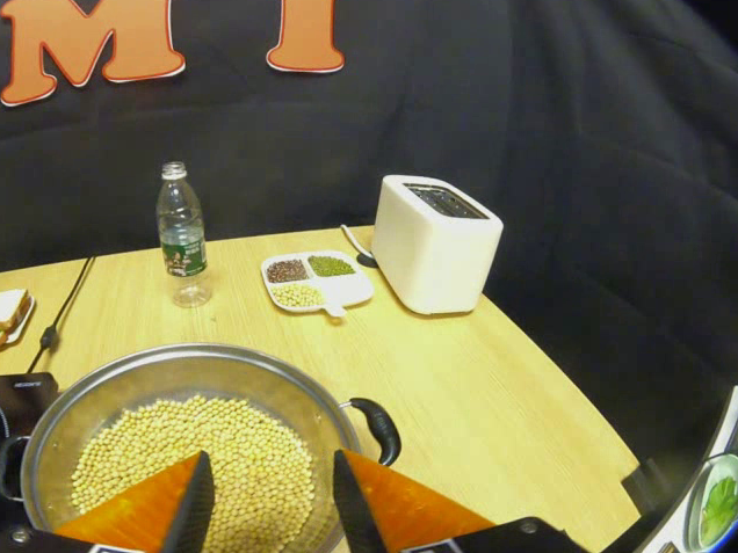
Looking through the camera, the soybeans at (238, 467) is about 26.6 centimetres away.
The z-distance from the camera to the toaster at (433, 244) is 47.0 centimetres.
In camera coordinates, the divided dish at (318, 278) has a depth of 56.6 centimetres.
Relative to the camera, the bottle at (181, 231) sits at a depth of 42.3 centimetres.
